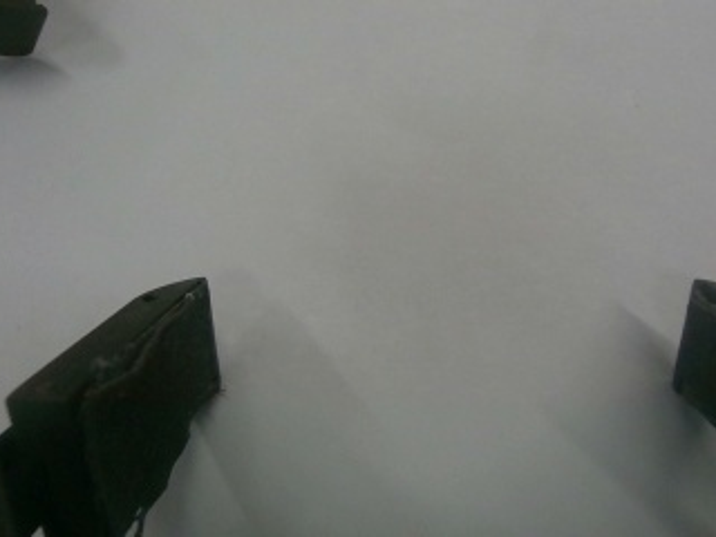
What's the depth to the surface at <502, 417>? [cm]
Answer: 10.5 cm
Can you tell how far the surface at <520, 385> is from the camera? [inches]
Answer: 4.2 in
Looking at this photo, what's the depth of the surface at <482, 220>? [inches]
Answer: 4.9 in
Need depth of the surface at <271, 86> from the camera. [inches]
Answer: 5.8 in
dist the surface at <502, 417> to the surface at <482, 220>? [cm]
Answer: 5.0 cm
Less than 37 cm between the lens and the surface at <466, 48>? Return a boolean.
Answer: true
